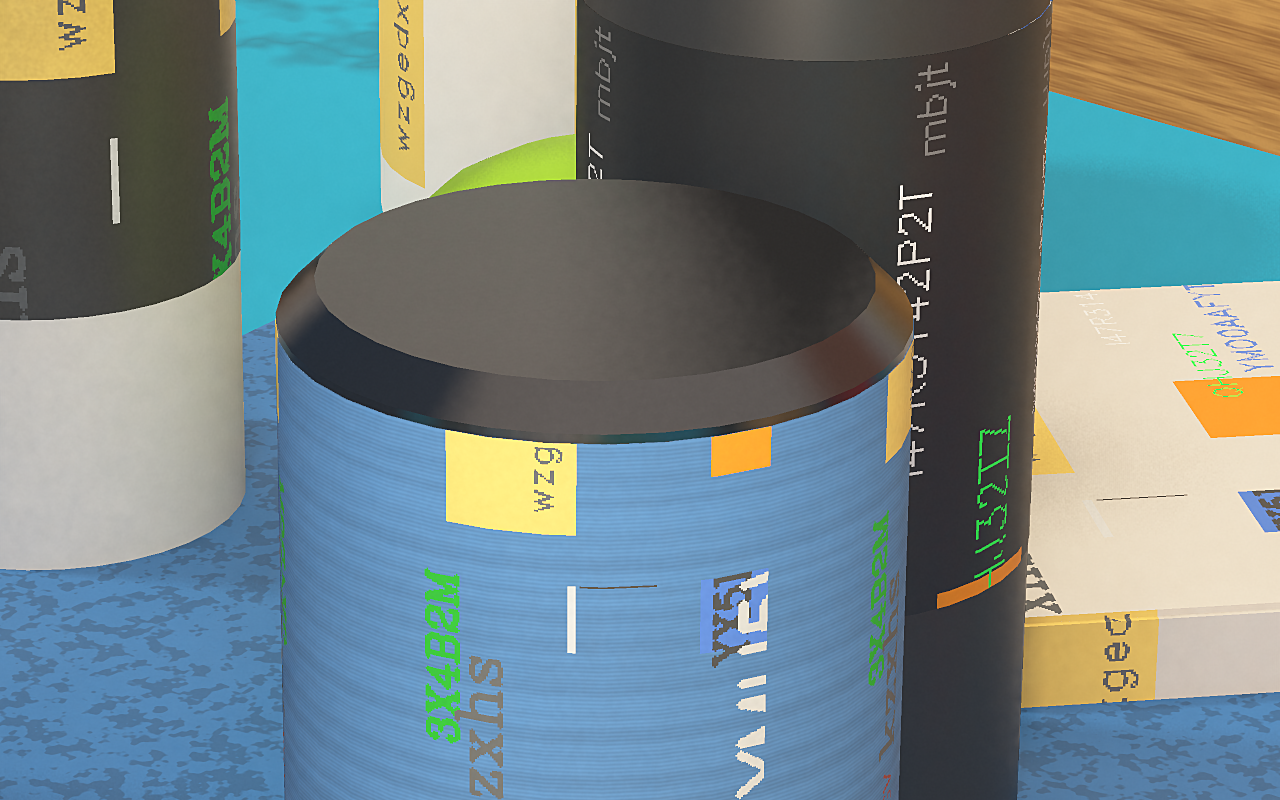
The extra depth of the point at (1054, 160) over the point at (483, 236) is 38.8 centimeters.
The distance between the camera and the point at (684, 651) comes out to 48.9 centimeters.
The point at (248, 10) appears at a camera distance of 98.3 centimeters.
